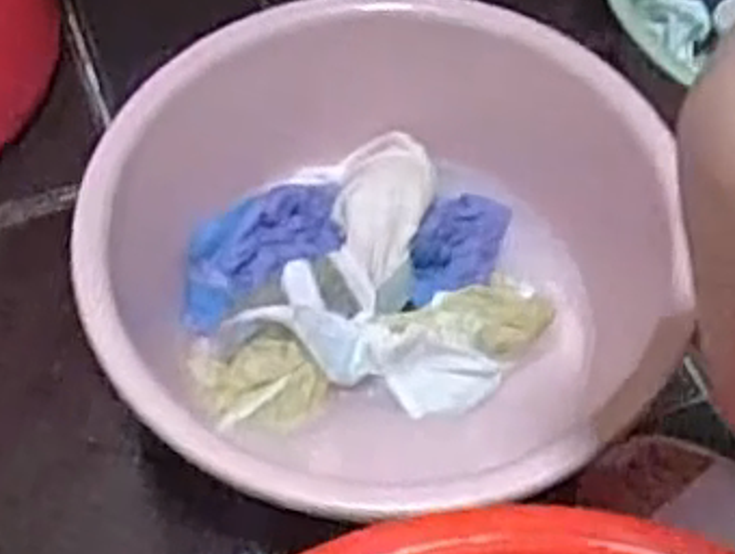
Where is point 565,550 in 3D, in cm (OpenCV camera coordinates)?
(6.8, 9.4, 41.7)

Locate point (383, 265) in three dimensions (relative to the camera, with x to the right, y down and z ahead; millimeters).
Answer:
(10, -7, 757)

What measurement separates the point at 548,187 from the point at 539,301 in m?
0.10

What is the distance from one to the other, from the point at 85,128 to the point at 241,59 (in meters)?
0.22

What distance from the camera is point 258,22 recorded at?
74.8cm

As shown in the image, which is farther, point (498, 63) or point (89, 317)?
point (498, 63)

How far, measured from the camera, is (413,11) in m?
0.77

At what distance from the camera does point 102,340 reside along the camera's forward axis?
63.5cm

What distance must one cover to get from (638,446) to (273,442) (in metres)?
0.22

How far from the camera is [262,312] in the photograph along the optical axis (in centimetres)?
73.8

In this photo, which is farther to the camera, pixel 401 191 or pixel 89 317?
pixel 401 191

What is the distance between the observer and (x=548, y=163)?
2.729 feet

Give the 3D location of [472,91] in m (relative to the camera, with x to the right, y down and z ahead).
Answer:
(0.070, -0.123, 0.800)

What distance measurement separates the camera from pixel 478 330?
76.5 centimetres

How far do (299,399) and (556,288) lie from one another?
7.37 inches

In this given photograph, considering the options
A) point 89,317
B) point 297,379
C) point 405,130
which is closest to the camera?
point 89,317

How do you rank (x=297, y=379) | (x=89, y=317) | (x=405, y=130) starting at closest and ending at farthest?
(x=89, y=317) → (x=297, y=379) → (x=405, y=130)

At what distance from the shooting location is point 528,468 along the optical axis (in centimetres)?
60.3

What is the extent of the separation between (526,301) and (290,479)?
9.47 inches

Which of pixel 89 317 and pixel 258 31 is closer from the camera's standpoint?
pixel 89 317

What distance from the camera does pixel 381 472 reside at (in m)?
0.75

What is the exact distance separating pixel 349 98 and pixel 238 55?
8.6 centimetres

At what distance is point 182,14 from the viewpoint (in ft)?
3.69
